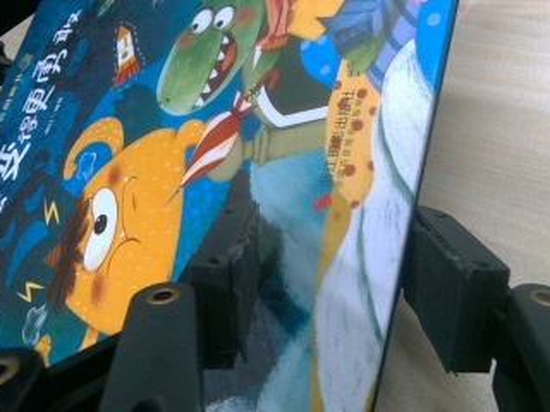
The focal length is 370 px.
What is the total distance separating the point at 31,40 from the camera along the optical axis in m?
0.268

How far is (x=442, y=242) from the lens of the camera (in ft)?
0.247

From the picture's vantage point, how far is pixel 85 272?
0.492ft

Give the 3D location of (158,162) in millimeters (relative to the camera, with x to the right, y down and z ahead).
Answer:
(-44, -17, 147)

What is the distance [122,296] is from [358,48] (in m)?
0.107

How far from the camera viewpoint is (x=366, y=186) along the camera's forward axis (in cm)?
8.7

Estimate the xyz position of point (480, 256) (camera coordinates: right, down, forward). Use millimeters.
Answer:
(39, 10, 68)

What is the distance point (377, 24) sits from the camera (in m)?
0.099

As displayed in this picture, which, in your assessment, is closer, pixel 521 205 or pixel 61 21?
pixel 521 205

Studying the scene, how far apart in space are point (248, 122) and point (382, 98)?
0.045m

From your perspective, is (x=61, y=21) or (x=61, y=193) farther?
(x=61, y=21)

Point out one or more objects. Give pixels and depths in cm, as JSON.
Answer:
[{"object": "book", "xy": [189, 172], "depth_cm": 13.1}]

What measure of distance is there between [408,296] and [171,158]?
0.321 ft

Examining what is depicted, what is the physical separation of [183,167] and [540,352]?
115 mm

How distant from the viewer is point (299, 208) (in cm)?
9.5

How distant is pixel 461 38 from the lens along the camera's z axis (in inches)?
7.36

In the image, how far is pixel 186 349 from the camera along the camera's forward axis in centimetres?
5.4

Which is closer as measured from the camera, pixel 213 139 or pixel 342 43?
pixel 342 43
